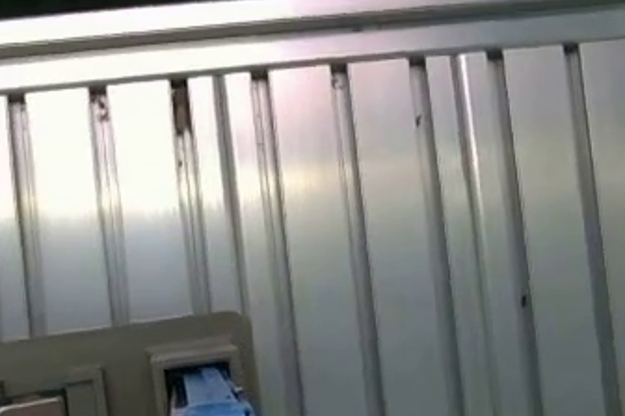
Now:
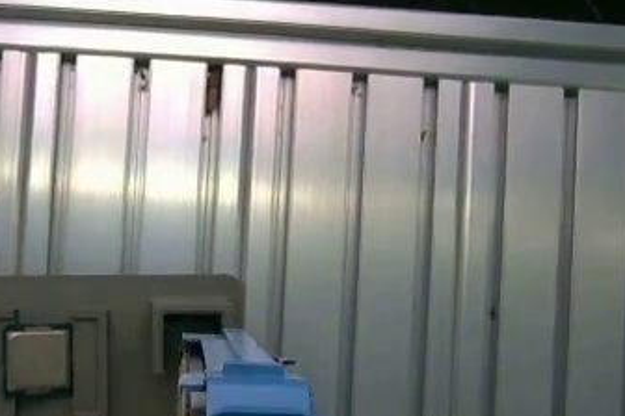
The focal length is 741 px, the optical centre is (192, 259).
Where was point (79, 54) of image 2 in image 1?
[27, 93]
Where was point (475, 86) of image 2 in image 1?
[465, 58]
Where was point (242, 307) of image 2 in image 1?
[251, 345]
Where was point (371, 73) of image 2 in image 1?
[350, 62]
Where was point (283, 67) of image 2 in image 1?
[253, 71]
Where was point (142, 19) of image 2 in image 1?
[89, 43]
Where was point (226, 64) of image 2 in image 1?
[189, 77]
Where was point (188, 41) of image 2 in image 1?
[144, 59]
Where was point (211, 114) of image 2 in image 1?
[182, 134]
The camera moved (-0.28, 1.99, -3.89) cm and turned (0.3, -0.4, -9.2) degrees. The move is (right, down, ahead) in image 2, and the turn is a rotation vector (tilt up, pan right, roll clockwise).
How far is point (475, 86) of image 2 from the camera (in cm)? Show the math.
In image 1: (465, 58)
Lens distortion: small
Without the rotation = (465, 58) rotated by (-0.3, 0.4, 9.2) degrees = (499, 108)
Shift in x = 499 − 475 = 24 px
Pixels from centre = 499 − 192 = 307 px
Depth = (focal length × move right − pixels from centre × move ahead) / shift = (741 × (-0.28) − 307 × (-3.89)) / 24 = (-207.48 − (-1194.23)) / 24 = 986.75 / 24 = 41.1 cm
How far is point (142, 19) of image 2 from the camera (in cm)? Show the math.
In image 1: (89, 43)
Lens distortion: small
Without the rotation = (89, 43) rotated by (-0.3, 0.4, 9.2) degrees = (130, 34)
Shift in y = 34 − 19 = 15 px
Pixels from centre = 34 − 259 = -225 px
Depth = (focal length × move down − pixels from centre × move ahead) / shift = (741 × 1.99 − (-225) × (-3.89)) / 15 = (1474.59 − 875.25) / 15 = 599.34 / 15 = 40.0 cm
